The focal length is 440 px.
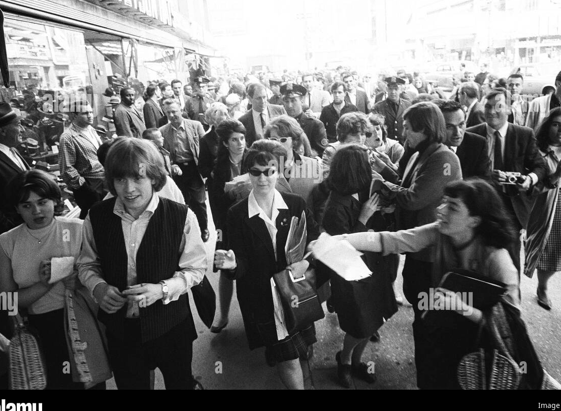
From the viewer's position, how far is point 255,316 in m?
2.54

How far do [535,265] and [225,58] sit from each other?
110ft

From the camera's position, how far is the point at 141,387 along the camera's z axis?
2284mm

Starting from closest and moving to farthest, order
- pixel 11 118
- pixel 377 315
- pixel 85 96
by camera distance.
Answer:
pixel 377 315 < pixel 11 118 < pixel 85 96

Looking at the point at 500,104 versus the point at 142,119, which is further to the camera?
the point at 142,119

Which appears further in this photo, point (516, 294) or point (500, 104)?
point (500, 104)

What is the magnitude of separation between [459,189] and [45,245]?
2.04 m

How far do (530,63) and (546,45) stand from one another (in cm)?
462

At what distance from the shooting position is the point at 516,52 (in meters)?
21.6

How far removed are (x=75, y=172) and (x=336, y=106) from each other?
3.69 meters

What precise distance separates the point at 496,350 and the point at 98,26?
29.2 feet

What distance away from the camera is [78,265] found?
2.20m

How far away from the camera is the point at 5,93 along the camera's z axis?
4.58m

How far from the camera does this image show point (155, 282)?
2.12 meters

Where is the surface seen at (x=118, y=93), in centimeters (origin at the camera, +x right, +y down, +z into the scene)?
(-338, -235, 930)

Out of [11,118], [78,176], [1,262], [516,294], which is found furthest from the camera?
[78,176]

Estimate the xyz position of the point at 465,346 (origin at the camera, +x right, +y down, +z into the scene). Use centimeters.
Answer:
(83, 63, 197)

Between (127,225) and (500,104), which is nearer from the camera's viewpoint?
(127,225)

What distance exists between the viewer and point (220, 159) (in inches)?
156

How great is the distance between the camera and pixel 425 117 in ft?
9.28

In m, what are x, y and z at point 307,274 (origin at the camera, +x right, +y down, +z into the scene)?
(0.16, 0.40, 2.55)

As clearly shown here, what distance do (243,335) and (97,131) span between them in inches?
172

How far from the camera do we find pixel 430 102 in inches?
115
